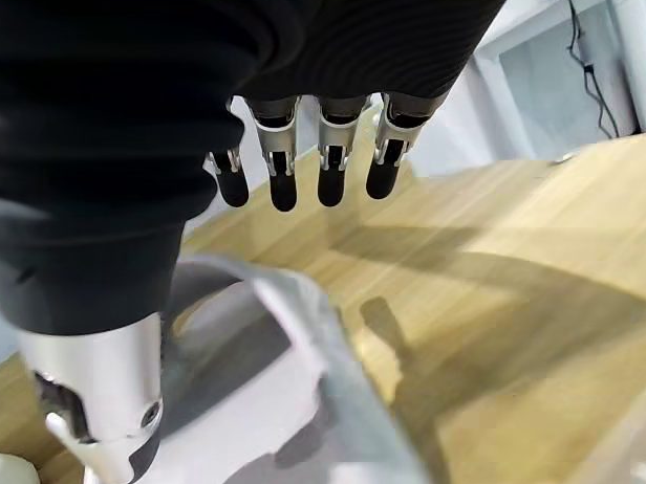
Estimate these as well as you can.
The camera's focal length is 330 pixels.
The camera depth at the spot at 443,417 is 4.6 inches.
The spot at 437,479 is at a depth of 3.9 inches.
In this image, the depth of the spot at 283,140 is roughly 5.5 inches.
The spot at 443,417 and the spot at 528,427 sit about 1.0 inches from each other.
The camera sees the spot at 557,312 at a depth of 5.2 inches.
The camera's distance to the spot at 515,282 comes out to 6.2 inches.
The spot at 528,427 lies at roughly 4.0 inches from the camera.
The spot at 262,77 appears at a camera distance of 2.8 inches.
